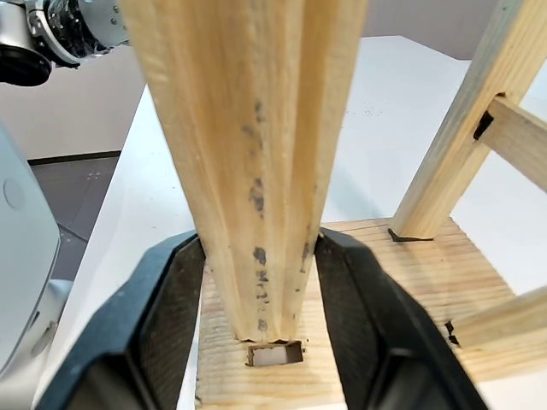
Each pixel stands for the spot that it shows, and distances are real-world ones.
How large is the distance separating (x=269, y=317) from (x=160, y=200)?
0.750 feet

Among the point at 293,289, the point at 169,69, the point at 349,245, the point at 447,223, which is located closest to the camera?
the point at 169,69

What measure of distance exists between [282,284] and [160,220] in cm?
21.7

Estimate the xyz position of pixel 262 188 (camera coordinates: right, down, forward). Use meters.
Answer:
(-0.002, -0.009, 0.070)

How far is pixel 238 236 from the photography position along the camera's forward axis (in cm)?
8.3

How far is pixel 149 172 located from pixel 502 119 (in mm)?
349

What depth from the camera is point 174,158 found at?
0.067 metres

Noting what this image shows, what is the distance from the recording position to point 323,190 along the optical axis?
75 millimetres

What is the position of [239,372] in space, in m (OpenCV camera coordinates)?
(-0.017, 0.090, 0.153)

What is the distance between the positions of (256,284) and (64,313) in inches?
7.84

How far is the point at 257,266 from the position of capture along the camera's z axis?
0.094 metres

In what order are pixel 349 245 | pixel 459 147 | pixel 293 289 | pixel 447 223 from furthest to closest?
pixel 447 223 → pixel 459 147 → pixel 293 289 → pixel 349 245

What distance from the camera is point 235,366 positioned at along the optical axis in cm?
15.6

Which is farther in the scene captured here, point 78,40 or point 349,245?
point 78,40

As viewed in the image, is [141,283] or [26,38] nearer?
[141,283]

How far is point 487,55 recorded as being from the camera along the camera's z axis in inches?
5.06

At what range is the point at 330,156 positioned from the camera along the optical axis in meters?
0.068

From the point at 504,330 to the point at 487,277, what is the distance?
7.5 centimetres

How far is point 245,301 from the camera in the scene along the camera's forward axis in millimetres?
116

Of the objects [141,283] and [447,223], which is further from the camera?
[447,223]

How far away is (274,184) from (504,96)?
155 mm

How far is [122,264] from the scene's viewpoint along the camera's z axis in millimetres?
243

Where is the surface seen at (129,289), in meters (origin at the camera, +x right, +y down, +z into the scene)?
(-0.034, 0.017, 0.063)
